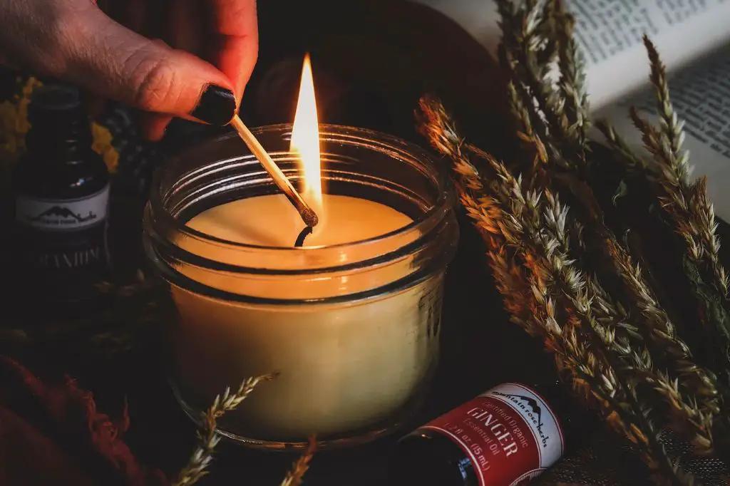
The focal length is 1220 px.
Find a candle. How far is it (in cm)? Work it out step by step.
Location: (308, 290)
Endpoints: (305, 62), (320, 445)
Span in pixels = sqrt((320 - 305)^2 + (445 - 62)^2) = 383 px
True span: about 10.2 cm
Depth = focal length * true span / span in pixels = 1220 * 10.2 / 383 = 32.5 cm
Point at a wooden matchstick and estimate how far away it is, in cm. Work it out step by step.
Location: (276, 173)
Endpoints: (234, 117), (315, 225)
Span in pixels = sqrt((315 - 234)^2 + (225 - 117)^2) = 135 px
True span: about 3.6 cm
Depth = focal length * true span / span in pixels = 1220 * 3.6 / 135 = 32.5 cm
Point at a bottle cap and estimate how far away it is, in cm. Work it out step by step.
Location: (55, 104)
Endpoints: (28, 108), (80, 101)
Span in pixels = sqrt((80 - 28)^2 + (108 - 101)^2) = 52 px
True span: about 1.7 cm
Depth = focal length * true span / span in pixels = 1220 * 1.7 / 52 = 39.9 cm
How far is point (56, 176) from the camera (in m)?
0.393
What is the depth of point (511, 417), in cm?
32.2
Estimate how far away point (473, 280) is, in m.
0.409
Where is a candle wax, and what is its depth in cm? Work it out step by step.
Location: (304, 335)
Endpoints: (172, 286), (433, 363)
Span in pixels = sqrt((433 - 172)^2 + (363 - 286)^2) = 272 px
True span: about 7.2 cm
Depth = focal length * true span / span in pixels = 1220 * 7.2 / 272 = 32.3 cm
